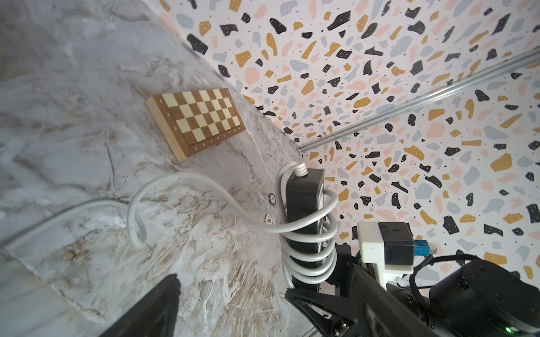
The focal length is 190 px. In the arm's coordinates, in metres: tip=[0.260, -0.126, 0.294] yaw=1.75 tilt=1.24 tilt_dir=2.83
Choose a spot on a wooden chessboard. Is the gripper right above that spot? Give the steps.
Wooden chessboard: pixel (197, 118)
Going straight down, the gripper lands at: (86, 287)
Offset right in the image: about 0.071 m
Offset up in the image: about 0.309 m
Image right, in the arm's axes = (cos(yaw), sin(yaw)) = (cos(1.75), sin(1.75)) = (-0.178, 0.984)
Image up, in the arm's axes = (-sin(yaw), cos(yaw)) = (-0.984, -0.178)
Move = offset right * image right + offset up * image up = 0.071 * (-0.178, 0.984) + 0.309 * (-0.984, -0.178) = (-0.317, 0.015) m
Goal = tip + move = (0.260, -0.126) + (-0.317, 0.015) = (-0.057, -0.111) m
Distance to move = sqrt((-0.317)^2 + 0.015^2) = 0.317 m
Lined up (within 0.02 m)? 0.317 >= 0.02, so no
